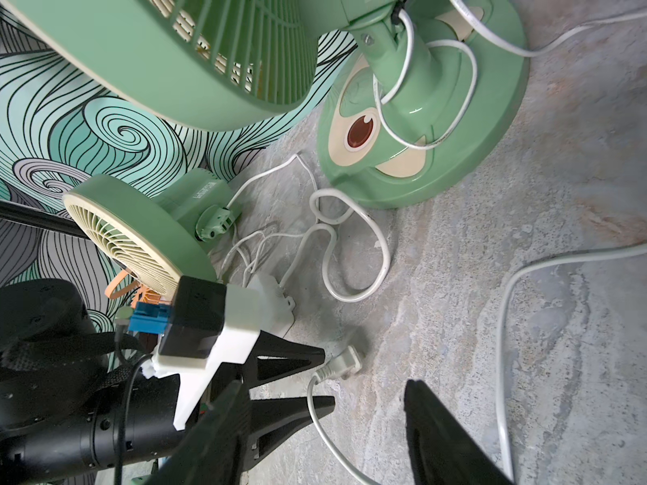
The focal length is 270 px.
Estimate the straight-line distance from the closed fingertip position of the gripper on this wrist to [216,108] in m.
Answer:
0.133

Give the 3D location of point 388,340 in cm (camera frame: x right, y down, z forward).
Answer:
(5.9, 8.2, 24.7)

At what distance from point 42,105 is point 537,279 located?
27.38 inches

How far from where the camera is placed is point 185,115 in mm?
139

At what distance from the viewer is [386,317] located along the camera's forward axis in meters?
0.254

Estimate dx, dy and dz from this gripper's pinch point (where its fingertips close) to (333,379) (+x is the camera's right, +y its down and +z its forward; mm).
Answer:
(11, 78, 177)

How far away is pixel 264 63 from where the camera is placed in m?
0.144

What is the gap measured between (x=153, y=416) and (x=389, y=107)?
0.303m

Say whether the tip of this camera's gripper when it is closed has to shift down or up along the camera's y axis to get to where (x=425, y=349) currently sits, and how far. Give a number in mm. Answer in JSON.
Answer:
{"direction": "down", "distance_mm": 32}

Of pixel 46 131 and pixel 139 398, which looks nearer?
pixel 139 398

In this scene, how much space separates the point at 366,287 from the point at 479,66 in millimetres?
207

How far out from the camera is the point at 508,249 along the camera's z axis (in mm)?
203

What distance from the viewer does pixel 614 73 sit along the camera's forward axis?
0.189 metres

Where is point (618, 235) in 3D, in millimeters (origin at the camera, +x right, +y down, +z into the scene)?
(179, -4, 167)

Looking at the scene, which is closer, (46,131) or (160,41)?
(160,41)

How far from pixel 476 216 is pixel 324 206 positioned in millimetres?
181

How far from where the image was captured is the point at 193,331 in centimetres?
14.5

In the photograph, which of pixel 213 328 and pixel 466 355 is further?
pixel 466 355

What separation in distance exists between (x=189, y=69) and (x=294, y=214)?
283 millimetres

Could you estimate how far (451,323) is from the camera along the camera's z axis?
21.6 centimetres

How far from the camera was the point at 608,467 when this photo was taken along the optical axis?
14.7 cm

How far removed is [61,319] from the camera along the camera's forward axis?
0.163 meters

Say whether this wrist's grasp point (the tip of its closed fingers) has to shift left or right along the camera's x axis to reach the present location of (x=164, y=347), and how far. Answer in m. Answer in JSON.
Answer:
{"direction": "left", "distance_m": 0.086}

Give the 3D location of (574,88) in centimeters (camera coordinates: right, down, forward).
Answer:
(18.6, -10.7, 20.2)

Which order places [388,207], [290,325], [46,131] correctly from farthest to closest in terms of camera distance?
[46,131], [290,325], [388,207]

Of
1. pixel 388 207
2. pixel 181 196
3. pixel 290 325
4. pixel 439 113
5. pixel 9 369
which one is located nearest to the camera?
pixel 9 369

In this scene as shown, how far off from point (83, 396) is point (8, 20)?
17.80 inches
